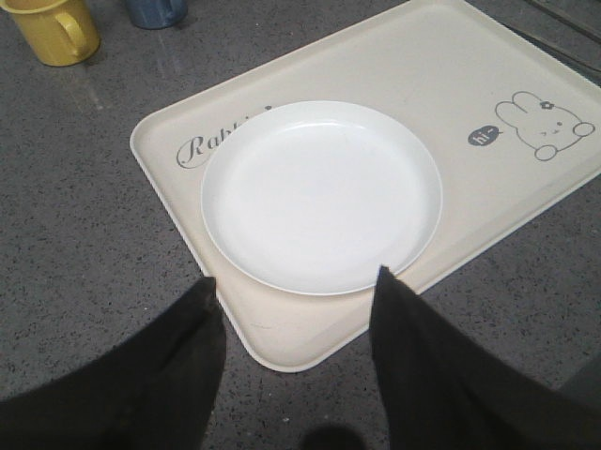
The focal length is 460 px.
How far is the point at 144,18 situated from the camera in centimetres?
50.5

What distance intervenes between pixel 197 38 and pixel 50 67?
0.15 m

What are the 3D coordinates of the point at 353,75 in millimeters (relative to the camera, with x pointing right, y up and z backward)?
(51, 126, -452)

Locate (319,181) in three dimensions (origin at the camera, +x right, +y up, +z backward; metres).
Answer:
(0.015, 0.019, -0.376)

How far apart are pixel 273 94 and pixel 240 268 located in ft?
0.64

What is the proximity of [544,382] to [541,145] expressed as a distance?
0.20 m

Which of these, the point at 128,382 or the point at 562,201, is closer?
the point at 128,382

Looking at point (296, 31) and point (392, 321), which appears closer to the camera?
point (392, 321)

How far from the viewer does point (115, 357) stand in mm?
78

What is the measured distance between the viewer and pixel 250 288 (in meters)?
0.33

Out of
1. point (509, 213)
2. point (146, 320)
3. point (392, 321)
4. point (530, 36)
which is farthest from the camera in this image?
point (530, 36)

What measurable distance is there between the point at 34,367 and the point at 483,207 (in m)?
0.34

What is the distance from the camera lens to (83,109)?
445mm

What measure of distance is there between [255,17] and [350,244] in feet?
1.02

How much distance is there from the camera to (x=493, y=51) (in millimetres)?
461

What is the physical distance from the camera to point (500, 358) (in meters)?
0.29

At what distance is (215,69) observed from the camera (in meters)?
0.47

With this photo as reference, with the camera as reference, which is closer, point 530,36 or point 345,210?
point 345,210

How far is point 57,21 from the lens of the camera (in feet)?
1.44

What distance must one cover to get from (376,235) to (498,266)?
87mm

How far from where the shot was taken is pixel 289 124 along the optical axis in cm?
40.7

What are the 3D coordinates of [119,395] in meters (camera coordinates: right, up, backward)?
(-0.026, -0.028, -0.068)

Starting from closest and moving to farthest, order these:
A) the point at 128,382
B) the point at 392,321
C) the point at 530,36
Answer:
1. the point at 128,382
2. the point at 392,321
3. the point at 530,36
